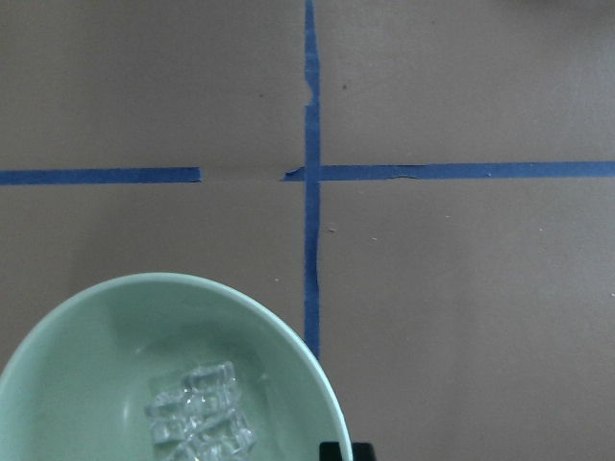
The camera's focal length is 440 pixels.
Camera-to-spot at (105, 159) range? (in centimeters) Roughly is fine. Leave out the unit.
=> 29
What's the range from the camera to the spot at (591, 327)? (in centimeters) Roughly is fine. Leave out the unit.
=> 28
Tell me which of the spot at (9, 59) and the spot at (211, 319) sits nearer to the lens.
=> spot at (211, 319)
What's the distance to the spot at (131, 389) from the camera position? (in centimeters) Roughly is fine. Leave out the unit.
=> 19
How far does the spot at (188, 363) lie from the point of view of this shot? (in centimeters) Roughly is fine. Leave out the unit.
=> 20
How far from the camera would you say the spot at (555, 179) is? (in centimeters) Roughly is fine. Leave out the unit.
=> 29
Report the point-to-point distance between the spot at (211, 319) and the spot at (188, 363). (in centimeters) Roughly is fine. Leave out the unit.
=> 2
How distant is the spot at (555, 179) from the spot at (591, 327)? (in centimeters) Roughly is fine. Leave out the unit.
=> 10
